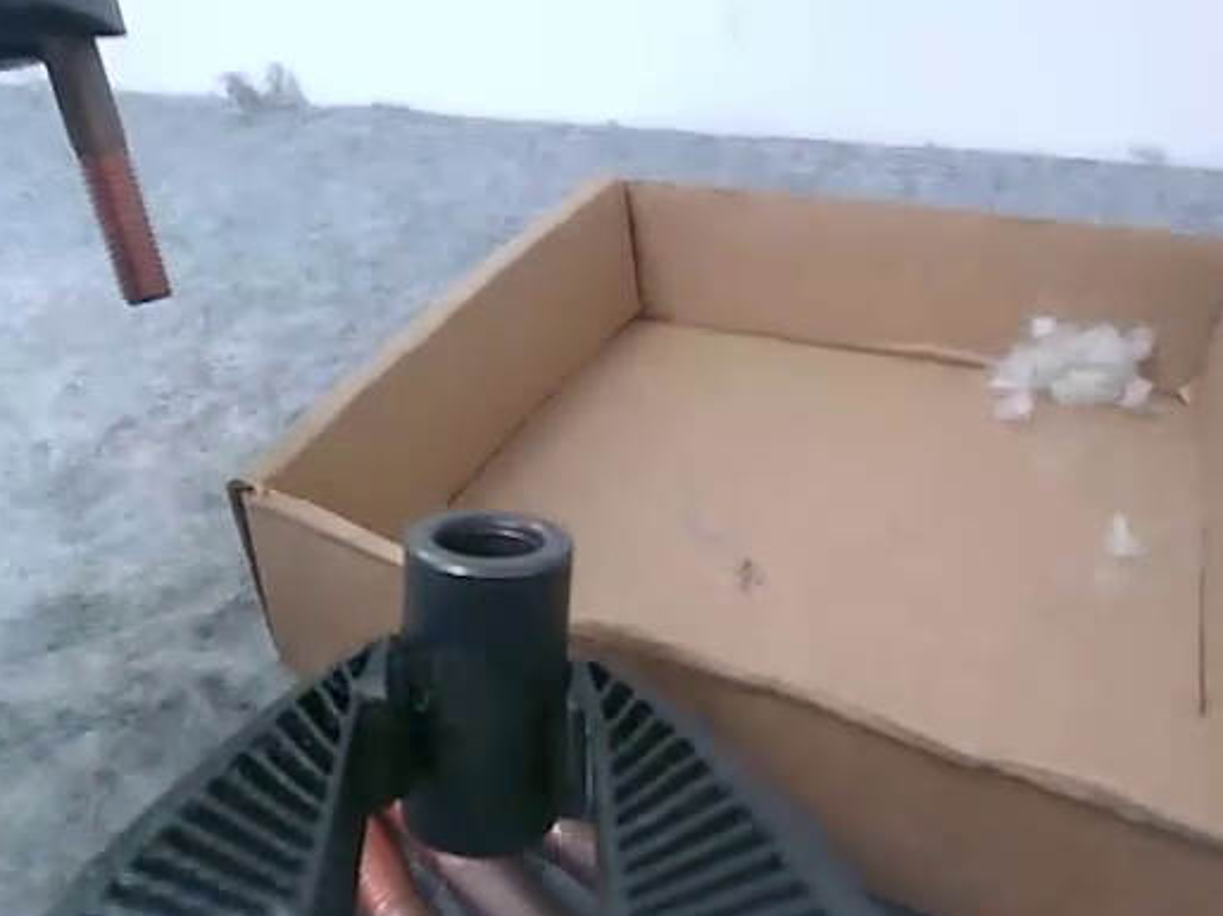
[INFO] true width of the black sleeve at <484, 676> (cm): 2.0
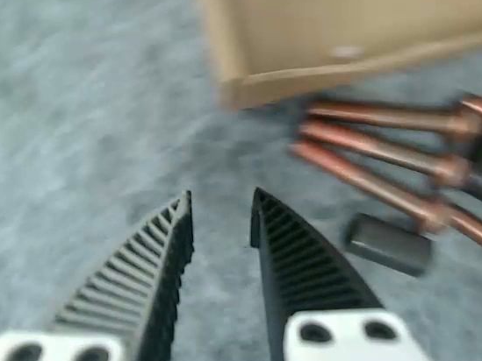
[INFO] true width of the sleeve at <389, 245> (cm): 1.7
